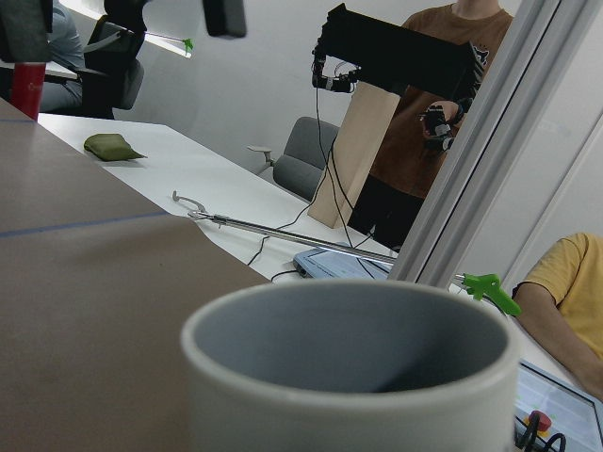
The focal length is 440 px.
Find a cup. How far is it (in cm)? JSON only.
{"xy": [342, 364], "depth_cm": 15.7}
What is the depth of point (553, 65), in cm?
38.8
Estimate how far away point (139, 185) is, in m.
1.03
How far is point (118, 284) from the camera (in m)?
0.49
